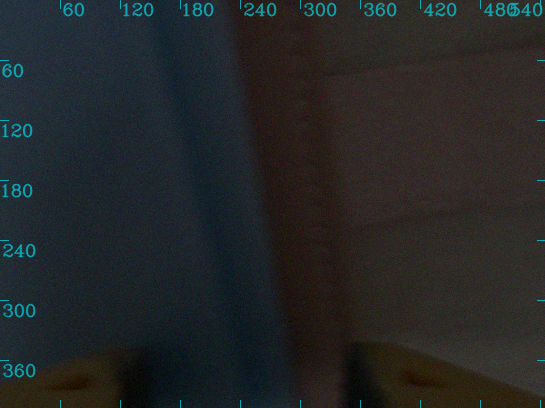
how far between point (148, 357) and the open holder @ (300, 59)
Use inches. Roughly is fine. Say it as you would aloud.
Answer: two inches
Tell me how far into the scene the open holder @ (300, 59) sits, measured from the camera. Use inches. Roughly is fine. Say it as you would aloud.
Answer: four inches
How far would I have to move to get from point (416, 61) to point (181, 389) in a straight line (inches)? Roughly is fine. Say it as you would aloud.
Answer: two inches
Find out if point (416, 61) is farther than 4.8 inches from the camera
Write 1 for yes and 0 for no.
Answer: 0
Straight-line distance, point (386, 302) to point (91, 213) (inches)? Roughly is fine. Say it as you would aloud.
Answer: two inches
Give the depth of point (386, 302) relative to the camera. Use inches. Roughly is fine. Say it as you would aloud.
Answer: four inches
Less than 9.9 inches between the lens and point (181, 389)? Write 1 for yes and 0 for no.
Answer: 1
